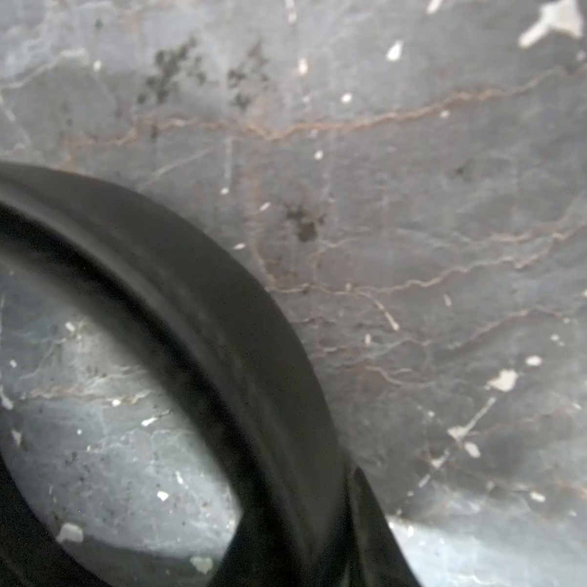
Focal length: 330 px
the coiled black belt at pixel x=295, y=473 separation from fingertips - 4.2 centimetres.
